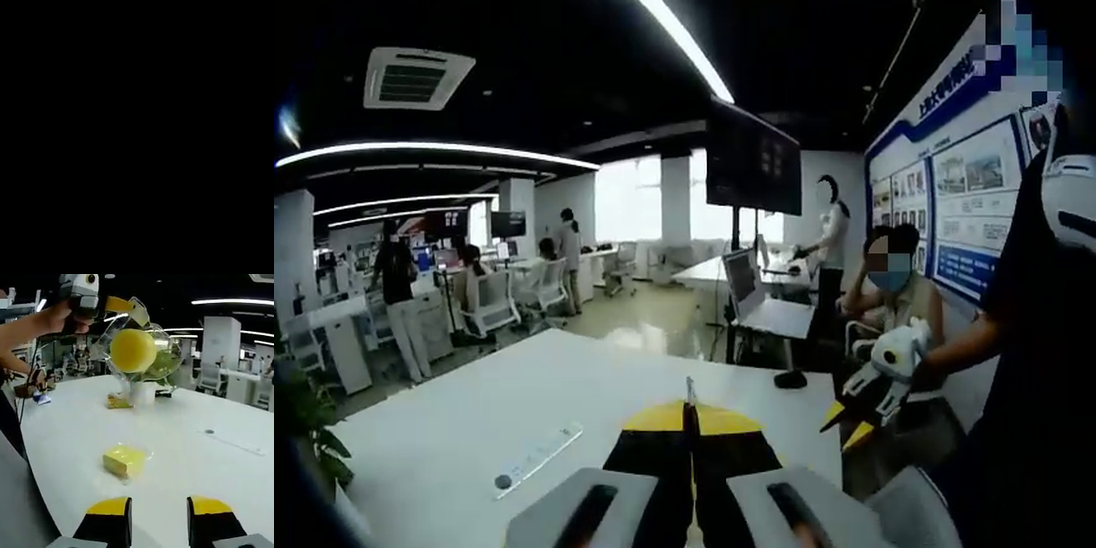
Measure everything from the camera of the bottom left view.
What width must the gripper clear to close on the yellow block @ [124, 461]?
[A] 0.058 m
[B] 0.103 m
B
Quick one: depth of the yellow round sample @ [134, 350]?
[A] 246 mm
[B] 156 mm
A
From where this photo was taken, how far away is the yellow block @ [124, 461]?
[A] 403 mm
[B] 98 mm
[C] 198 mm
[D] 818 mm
A
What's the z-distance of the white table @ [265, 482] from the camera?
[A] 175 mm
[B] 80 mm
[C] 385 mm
C
